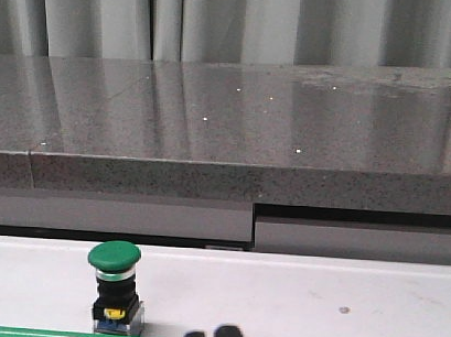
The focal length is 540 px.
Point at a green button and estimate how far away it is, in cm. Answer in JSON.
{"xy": [116, 256], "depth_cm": 39.2}
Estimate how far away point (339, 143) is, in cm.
57.2
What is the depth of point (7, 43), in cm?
103.5
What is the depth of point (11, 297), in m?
0.481
